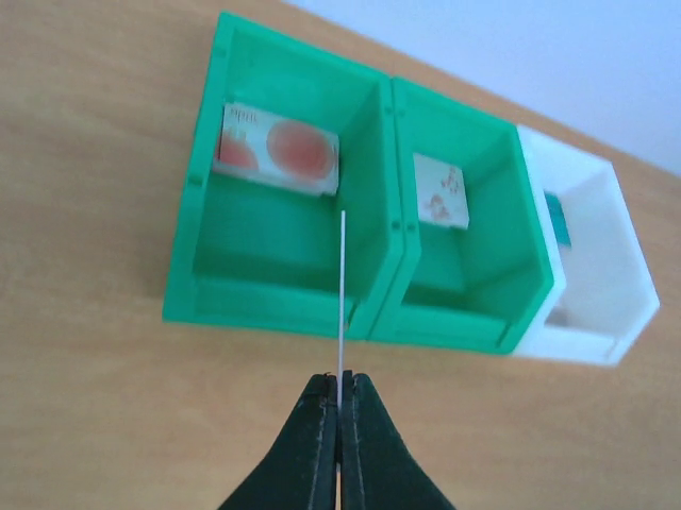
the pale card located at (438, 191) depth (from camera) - 35.2 cm
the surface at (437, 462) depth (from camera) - 28.0 cm
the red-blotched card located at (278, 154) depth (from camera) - 30.4 cm
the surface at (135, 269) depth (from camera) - 24.7 cm
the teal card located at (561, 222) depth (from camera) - 41.1 cm
